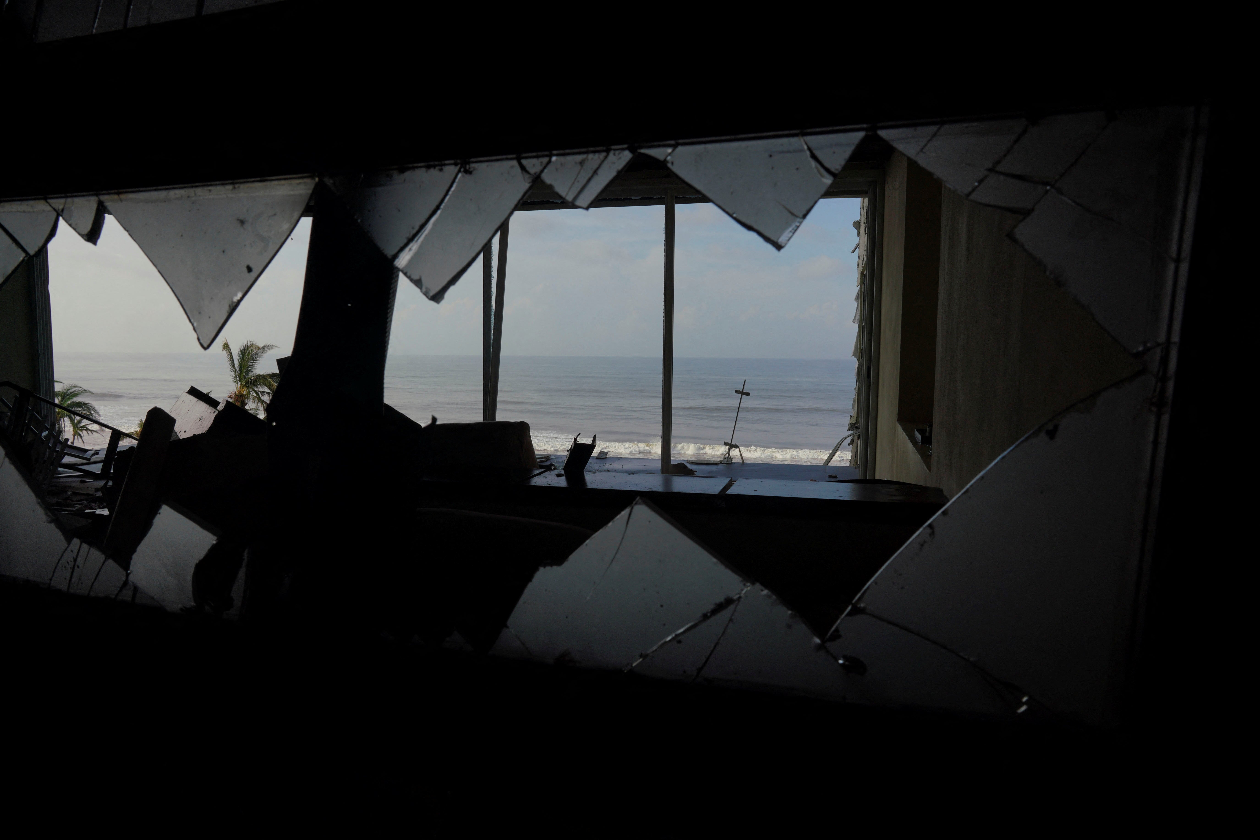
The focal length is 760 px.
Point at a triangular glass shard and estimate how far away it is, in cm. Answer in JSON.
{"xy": [1032, 573], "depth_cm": 79.5}
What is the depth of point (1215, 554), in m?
0.744
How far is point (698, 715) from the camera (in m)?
0.856
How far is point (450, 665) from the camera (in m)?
0.913
